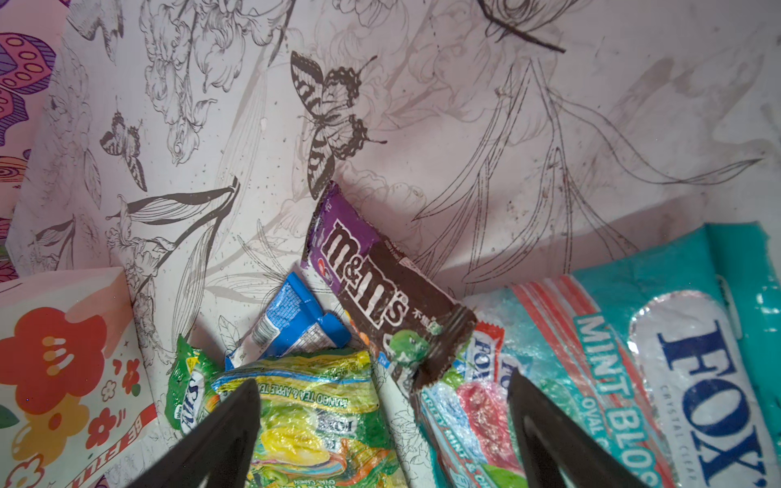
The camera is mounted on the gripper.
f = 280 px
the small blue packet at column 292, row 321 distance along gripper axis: 3.8 in
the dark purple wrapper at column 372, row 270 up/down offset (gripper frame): up by 0.4 in
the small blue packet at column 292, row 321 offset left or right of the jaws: left by 2.6 in
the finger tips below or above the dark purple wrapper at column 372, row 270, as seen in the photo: below
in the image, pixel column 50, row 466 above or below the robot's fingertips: below
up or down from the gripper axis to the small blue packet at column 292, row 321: down
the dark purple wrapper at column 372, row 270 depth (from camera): 5.6 in
